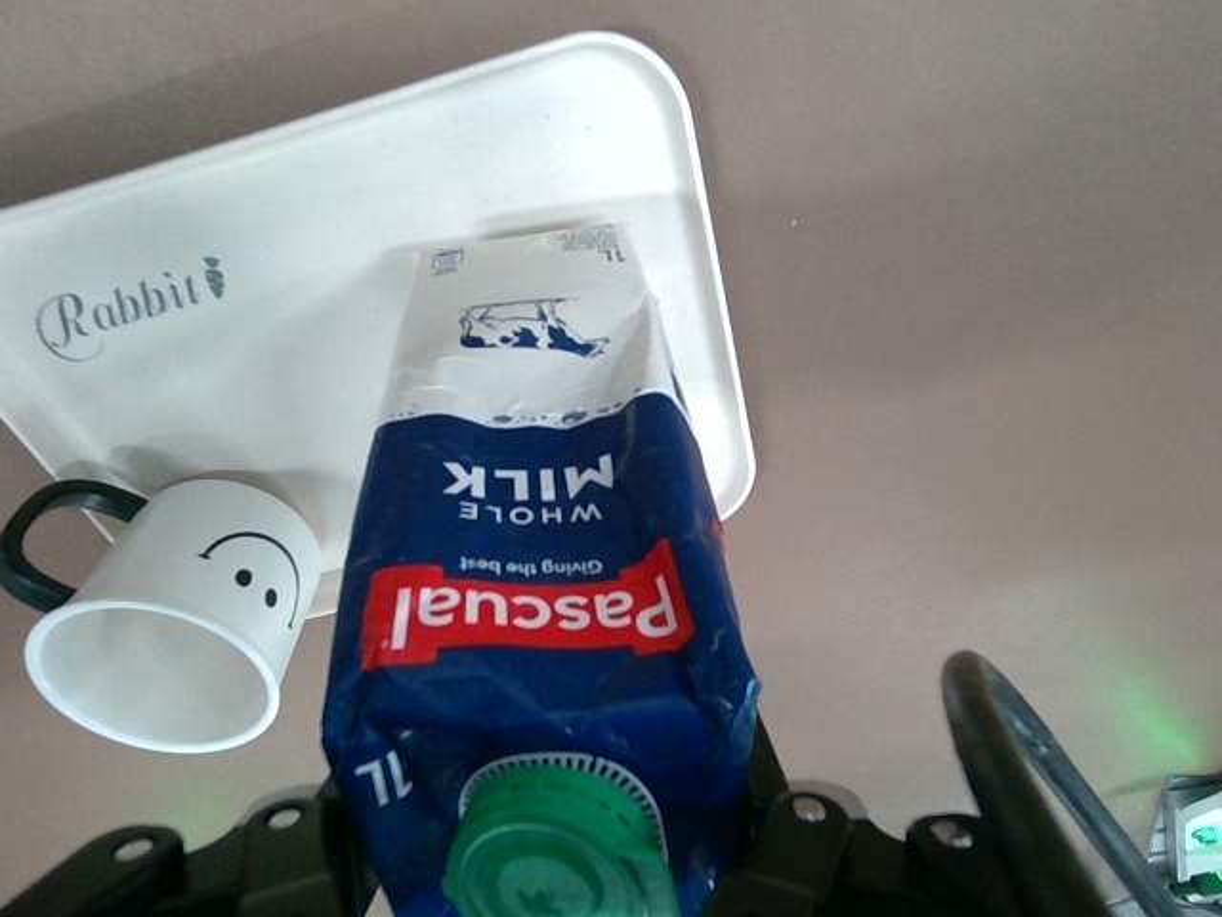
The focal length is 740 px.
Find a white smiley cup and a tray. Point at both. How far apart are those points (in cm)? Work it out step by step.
White smiley cup: pixel (167, 650), depth ~ 33.1 cm
Tray: pixel (201, 304), depth ~ 29.6 cm
Offset across the image ~ 15.3 cm
Depth offset = 33.1 - 29.6 = 3.5 cm
Straight-line distance = sqrt(offset across the image**2 + depth offset**2) = sqrt(15.3**2 + 3.5**2) = 15.7 cm
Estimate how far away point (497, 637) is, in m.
0.122
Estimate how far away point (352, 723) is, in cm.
11.3
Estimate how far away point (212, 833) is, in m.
0.520
